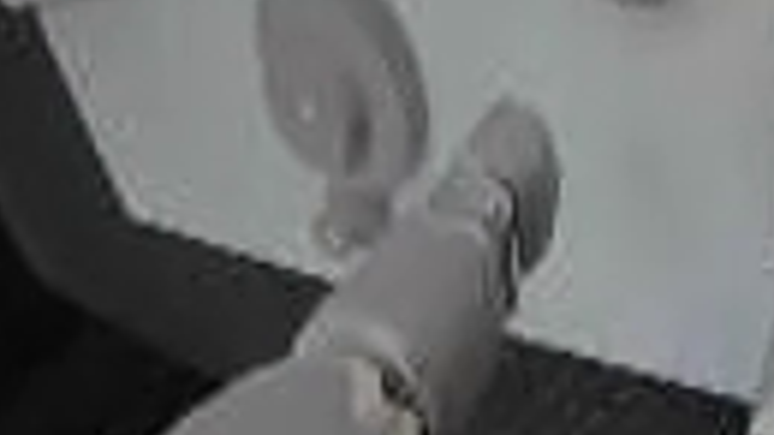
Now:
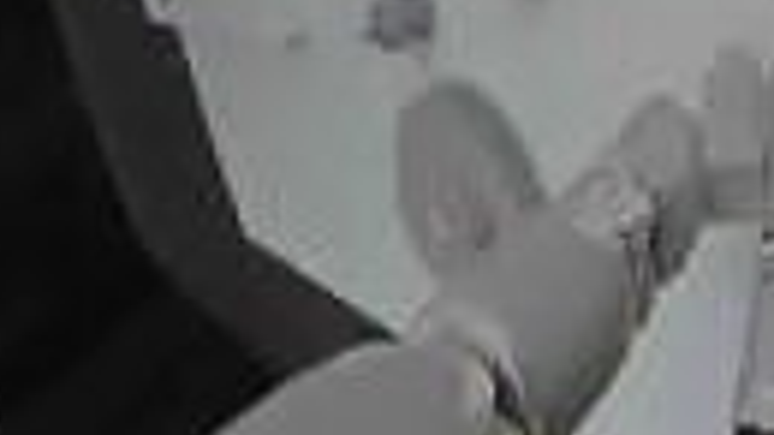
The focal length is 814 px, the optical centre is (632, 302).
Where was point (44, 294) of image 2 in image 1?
out of view
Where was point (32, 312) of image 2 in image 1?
out of view
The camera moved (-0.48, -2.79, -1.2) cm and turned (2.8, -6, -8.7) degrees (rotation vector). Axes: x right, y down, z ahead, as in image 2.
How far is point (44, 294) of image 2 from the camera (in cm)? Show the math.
Same point in image 1: out of view, so can't triangulate
Depth by eye: about 111.3 cm
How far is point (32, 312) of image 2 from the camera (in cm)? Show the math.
Same point in image 1: out of view, so can't triangulate
Depth by eye: about 110.4 cm
